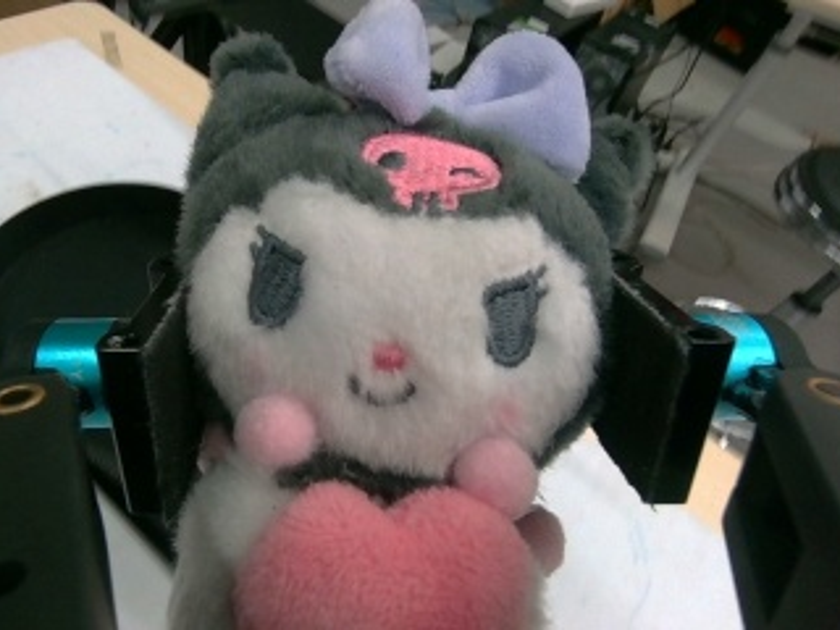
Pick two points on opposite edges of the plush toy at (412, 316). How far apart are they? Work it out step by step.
Actual span ≈ 6.4 cm
Opposite edges: (184, 313), (601, 319)
Span in pixels = √((601 - 184)² + (319 - 313)²) = 417 px
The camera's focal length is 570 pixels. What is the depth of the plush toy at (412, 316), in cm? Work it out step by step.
Distance from the camera = focal length × actual span / span in pixels = 570 × 6.4 / 417 = 8.7 cm
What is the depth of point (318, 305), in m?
0.079
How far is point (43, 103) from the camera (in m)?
0.444
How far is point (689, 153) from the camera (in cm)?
150.5
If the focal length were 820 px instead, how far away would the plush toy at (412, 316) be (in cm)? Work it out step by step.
Distance from the camera = focal length × actual span / span in pixels = 820 × 6.4 / 417 = 12.6 cm
